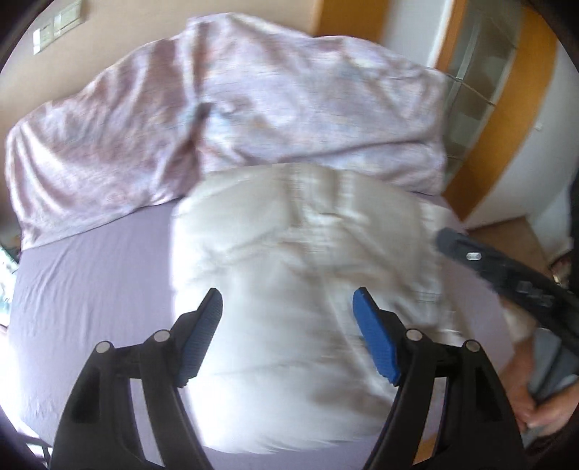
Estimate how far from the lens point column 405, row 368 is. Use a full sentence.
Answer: Point column 405, row 368 lies at roughly 6.1cm from the camera.
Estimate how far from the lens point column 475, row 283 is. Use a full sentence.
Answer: Point column 475, row 283 lies at roughly 34.8cm from the camera.
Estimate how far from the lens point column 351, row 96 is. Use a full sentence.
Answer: Point column 351, row 96 lies at roughly 32.6cm from the camera.
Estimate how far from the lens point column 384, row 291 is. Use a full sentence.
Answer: Point column 384, row 291 lies at roughly 15.2cm from the camera.
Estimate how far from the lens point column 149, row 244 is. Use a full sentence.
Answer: Point column 149, row 244 lies at roughly 33.0cm from the camera.
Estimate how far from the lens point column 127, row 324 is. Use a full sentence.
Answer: Point column 127, row 324 lies at roughly 24.3cm from the camera.
